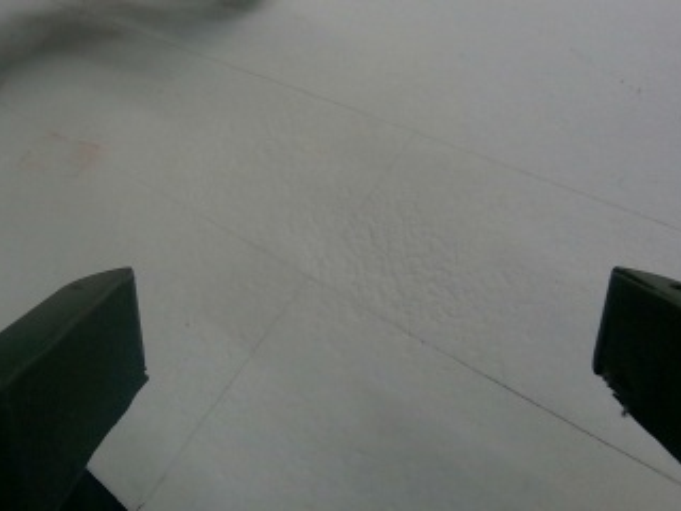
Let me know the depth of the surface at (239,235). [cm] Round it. Close to 22 cm.
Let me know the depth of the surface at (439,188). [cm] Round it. Close to 21 cm.
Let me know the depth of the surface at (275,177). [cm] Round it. Close to 23 cm.
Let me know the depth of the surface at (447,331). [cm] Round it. Close to 18 cm.
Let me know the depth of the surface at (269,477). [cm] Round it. Close to 16 cm.
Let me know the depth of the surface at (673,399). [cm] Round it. Close to 8 cm.
